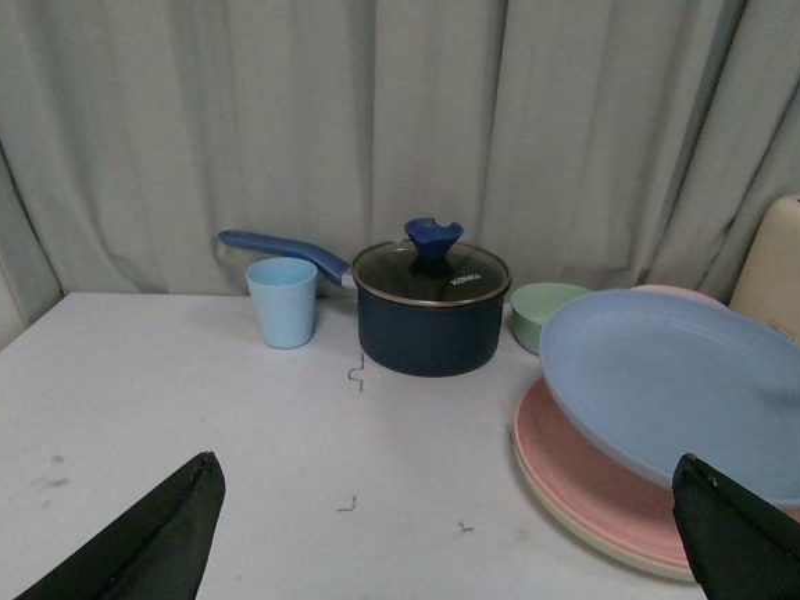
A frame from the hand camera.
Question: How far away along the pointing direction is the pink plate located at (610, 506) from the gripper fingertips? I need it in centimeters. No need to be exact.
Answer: about 23 centimeters

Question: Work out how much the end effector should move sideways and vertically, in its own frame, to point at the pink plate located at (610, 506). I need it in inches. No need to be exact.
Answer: right by 6 inches / down by 10 inches

